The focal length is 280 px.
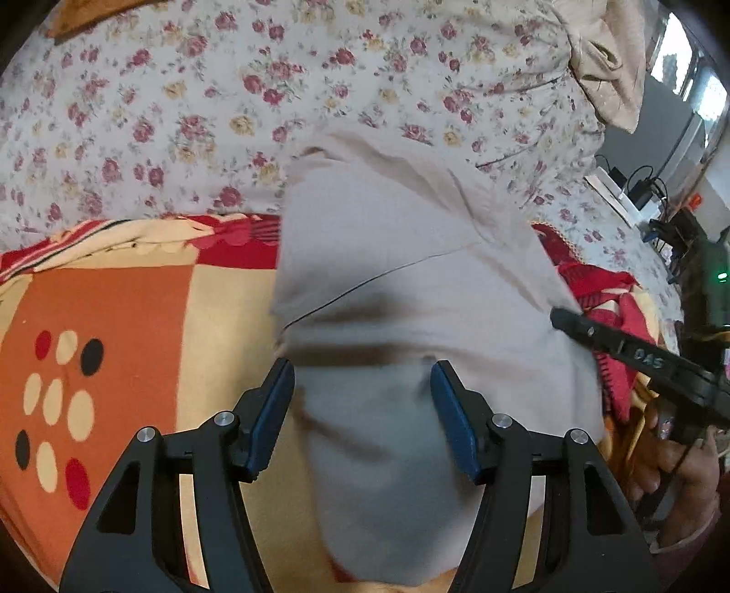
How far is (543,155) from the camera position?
37.3cm

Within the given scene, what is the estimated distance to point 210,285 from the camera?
0.219 m

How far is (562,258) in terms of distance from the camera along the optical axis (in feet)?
1.091

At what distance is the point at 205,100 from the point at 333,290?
10.57 inches

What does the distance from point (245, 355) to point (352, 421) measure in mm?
108

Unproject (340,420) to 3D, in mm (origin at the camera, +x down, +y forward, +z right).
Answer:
(53, 115, -9)

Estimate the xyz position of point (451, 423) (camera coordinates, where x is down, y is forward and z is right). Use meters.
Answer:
(0.042, 0.085, 0.031)

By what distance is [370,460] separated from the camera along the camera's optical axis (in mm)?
105

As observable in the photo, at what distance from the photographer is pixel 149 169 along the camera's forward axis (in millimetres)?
218

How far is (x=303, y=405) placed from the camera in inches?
4.77

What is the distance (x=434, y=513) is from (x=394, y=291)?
0.109m

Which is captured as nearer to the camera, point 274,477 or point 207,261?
point 274,477

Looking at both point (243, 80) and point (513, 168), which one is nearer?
point (243, 80)

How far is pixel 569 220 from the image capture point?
14.20 inches

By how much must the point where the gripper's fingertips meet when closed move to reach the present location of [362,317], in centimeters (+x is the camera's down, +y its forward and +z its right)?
(-2.6, 0.8, 0.1)

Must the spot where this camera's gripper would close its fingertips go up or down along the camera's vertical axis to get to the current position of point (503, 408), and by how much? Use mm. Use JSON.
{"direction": "down", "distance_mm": 20}

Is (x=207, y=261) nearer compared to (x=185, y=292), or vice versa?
(x=185, y=292)

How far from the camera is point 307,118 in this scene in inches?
10.16

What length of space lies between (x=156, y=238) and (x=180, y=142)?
109mm

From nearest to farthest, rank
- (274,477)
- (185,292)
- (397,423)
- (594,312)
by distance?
(397,423) < (274,477) < (185,292) < (594,312)

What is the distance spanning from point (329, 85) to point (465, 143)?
19.7 cm

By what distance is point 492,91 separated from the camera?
1.045 feet

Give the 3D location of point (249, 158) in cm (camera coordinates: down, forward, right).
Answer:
(-14.9, 25.4, -11.9)

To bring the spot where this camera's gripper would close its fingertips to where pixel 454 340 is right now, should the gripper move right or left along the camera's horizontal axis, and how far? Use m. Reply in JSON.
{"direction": "right", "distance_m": 0.048}

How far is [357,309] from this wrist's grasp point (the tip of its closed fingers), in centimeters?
3.2

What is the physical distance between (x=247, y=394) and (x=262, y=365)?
0.102m

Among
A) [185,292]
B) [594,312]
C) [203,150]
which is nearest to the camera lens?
[185,292]
